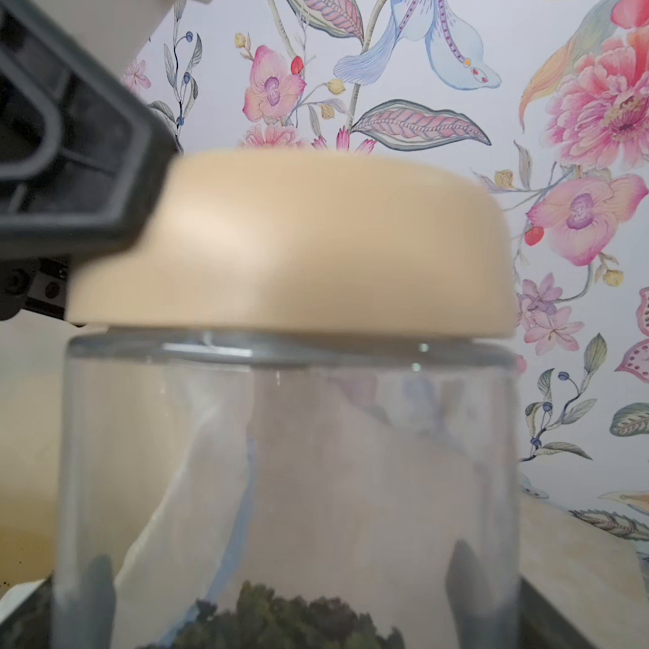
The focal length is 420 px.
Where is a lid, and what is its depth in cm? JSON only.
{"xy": [298, 244], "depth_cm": 5.3}
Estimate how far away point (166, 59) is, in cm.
63.6
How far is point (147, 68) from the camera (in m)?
0.660
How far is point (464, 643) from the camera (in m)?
0.064
